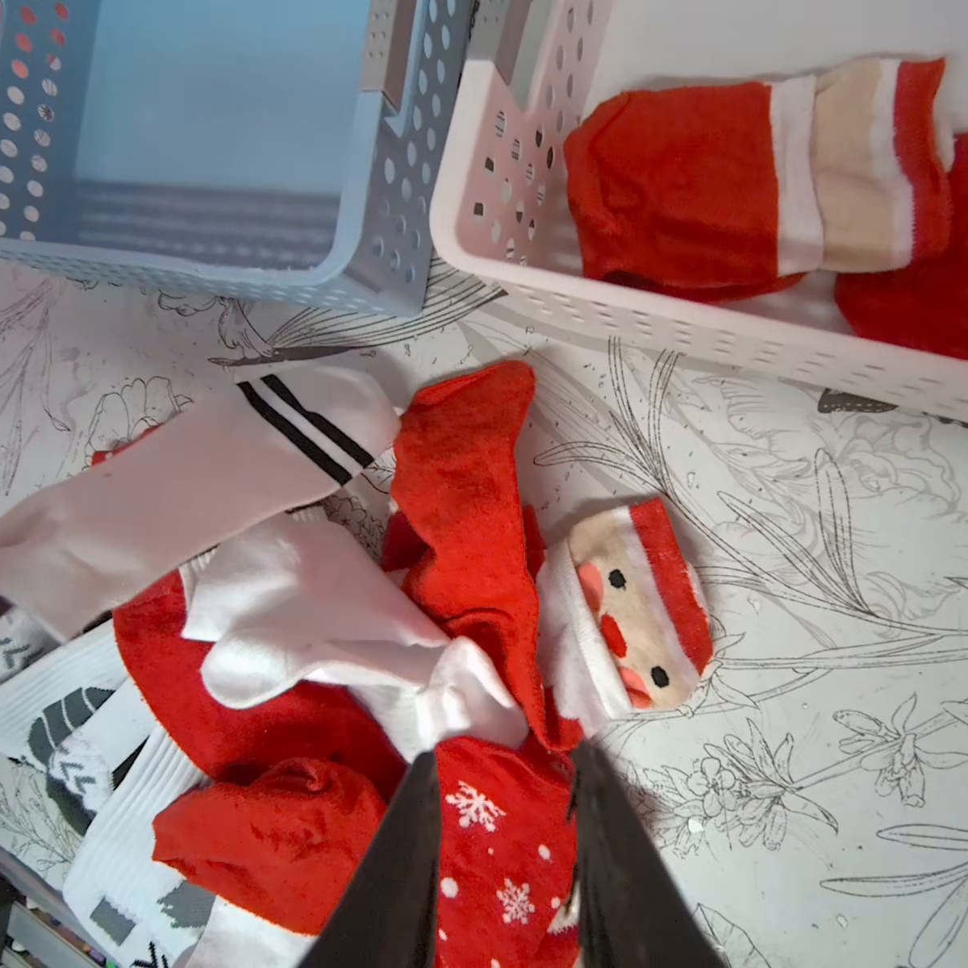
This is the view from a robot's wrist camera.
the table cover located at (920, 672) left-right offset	Right by 0.158 m.
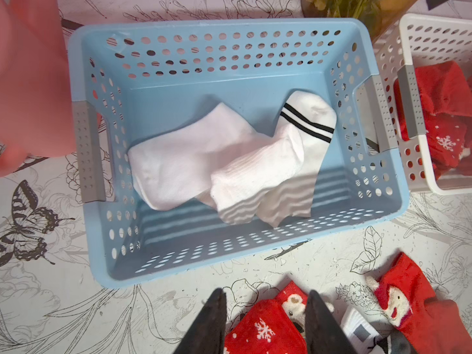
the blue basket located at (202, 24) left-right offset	Left by 0.062 m.
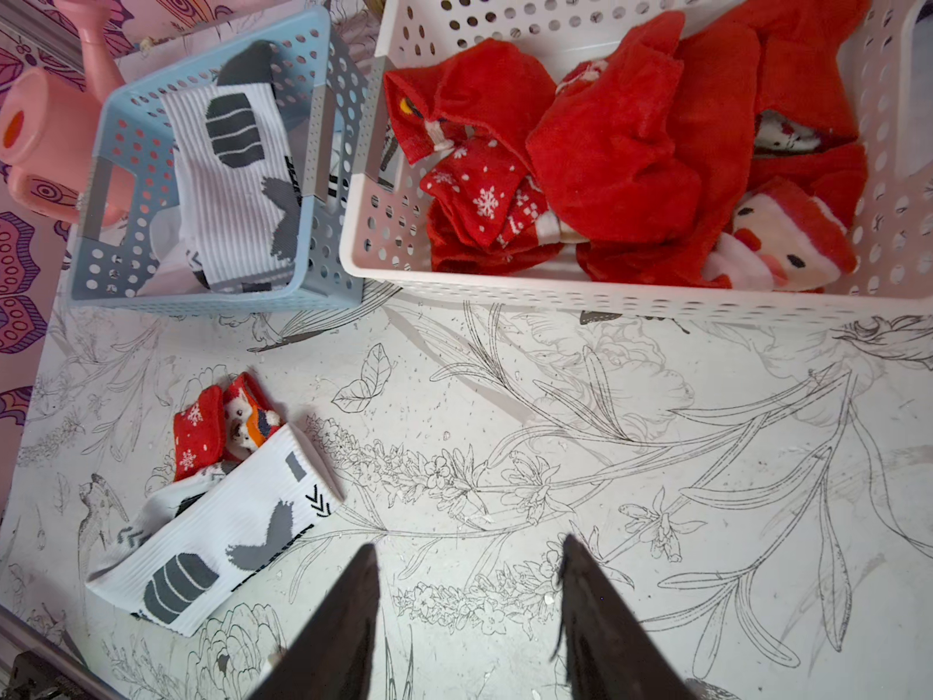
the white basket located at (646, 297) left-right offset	Right by 0.083 m.
